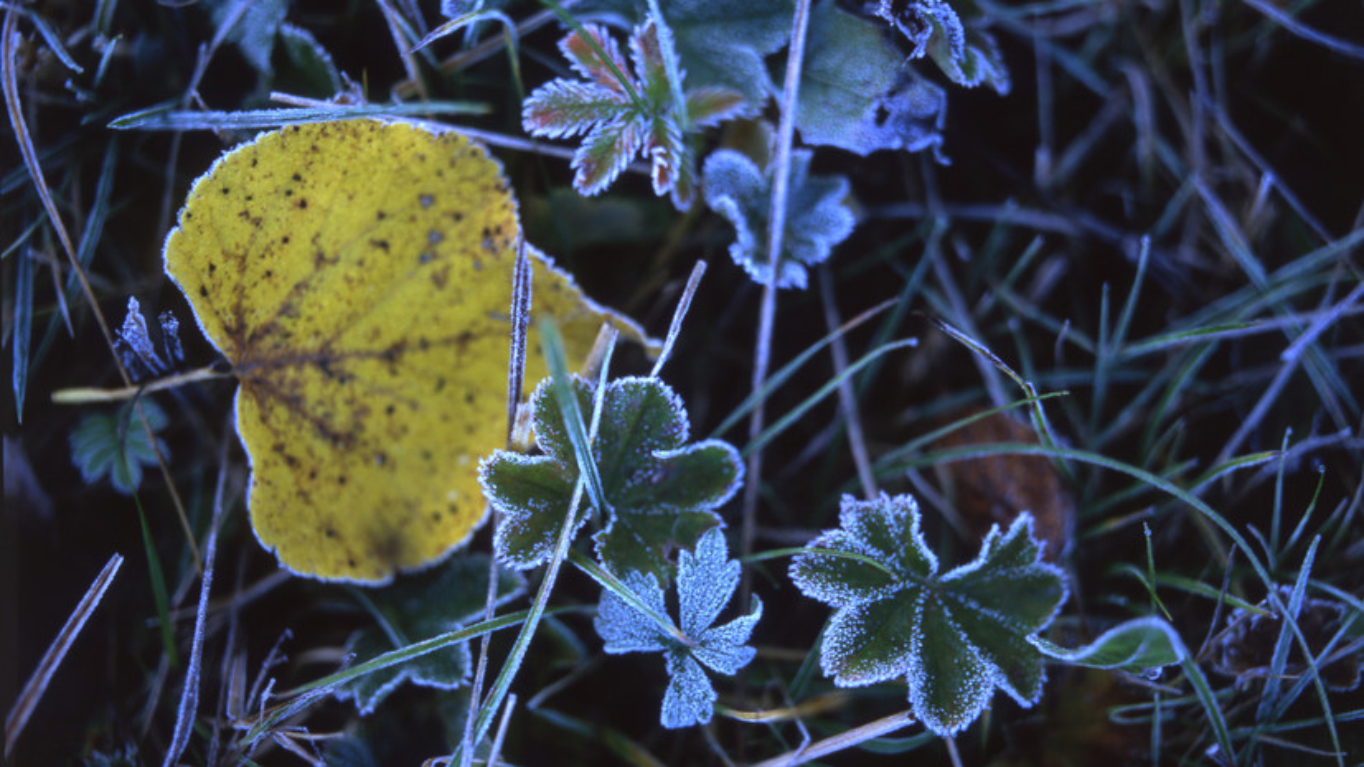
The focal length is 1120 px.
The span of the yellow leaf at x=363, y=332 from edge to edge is 6 cm.
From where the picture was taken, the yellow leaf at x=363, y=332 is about 15 cm away.
